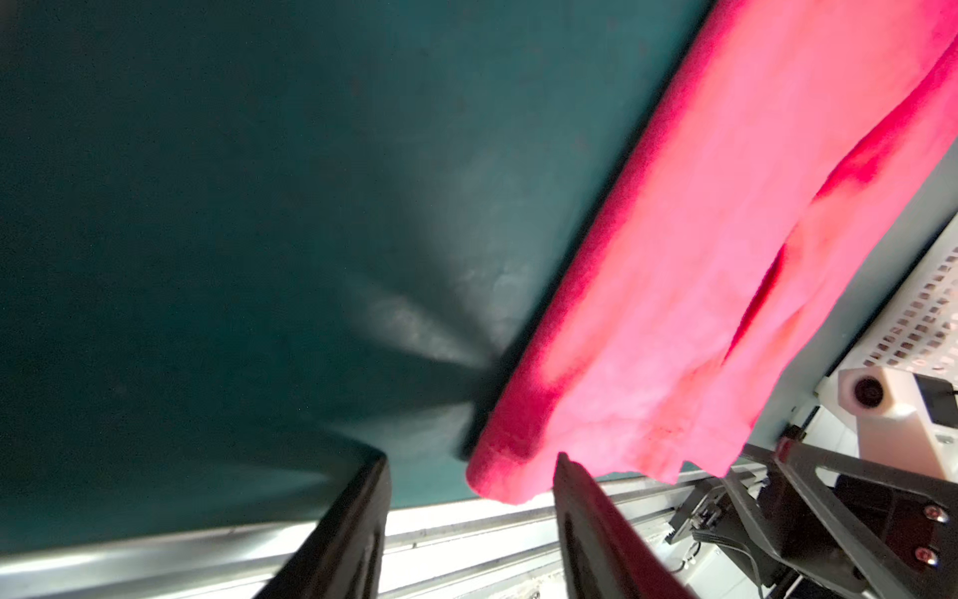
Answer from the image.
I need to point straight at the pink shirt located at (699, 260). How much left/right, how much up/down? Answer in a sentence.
For the TCP to aim directly at the pink shirt located at (699, 260), the required in-plane correction is 0.08 m right and 0.04 m up.
